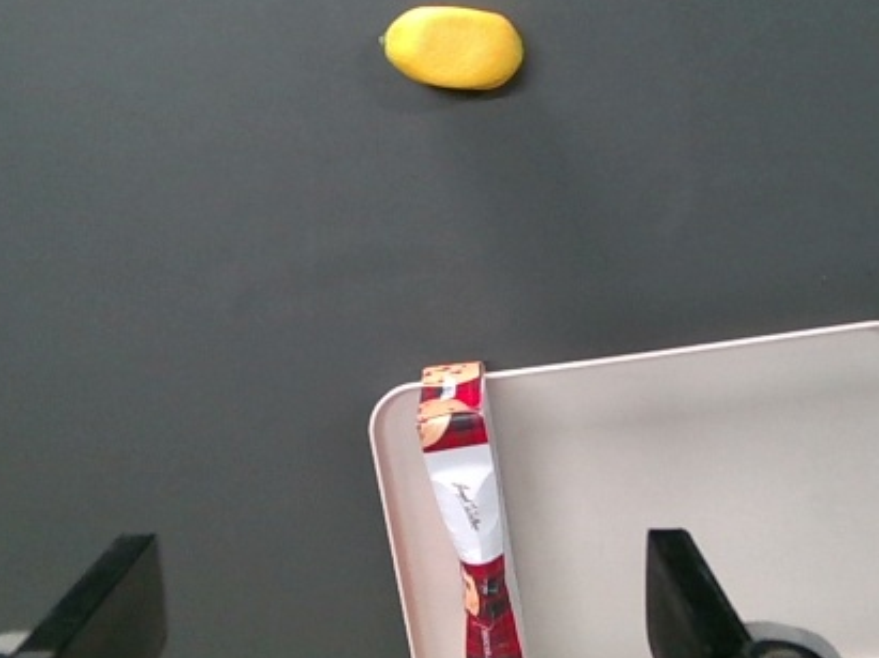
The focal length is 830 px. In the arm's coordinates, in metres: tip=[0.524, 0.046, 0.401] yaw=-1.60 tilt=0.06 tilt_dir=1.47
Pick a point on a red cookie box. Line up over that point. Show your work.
Red cookie box: at (475, 580)
Where the gripper would land: (475, 250)
Error right in the image ~ 0.002 m
Error up in the image ~ -0.187 m
Image right, in the arm's axes = (cos(yaw), sin(yaw)) = (cos(-1.60), sin(-1.60)) = (-0.029, -1.000)
Image up, in the arm's axes = (-sin(yaw), cos(yaw)) = (1.000, -0.029)
Move = error right * image right + error up * image up = 0.002 * (-0.029, -1.000) + (-0.187) * (1.000, -0.029) = (-0.187, 0.003) m
Target = tip + move = (0.524, 0.046) + (-0.187, 0.003) = (0.337, 0.049) m
Length of the move = sqrt((-0.187)**2 + 0.003**2) = 0.187 m
Lined up before moving (within 0.02 m)? 0.187 >= 0.02, so no
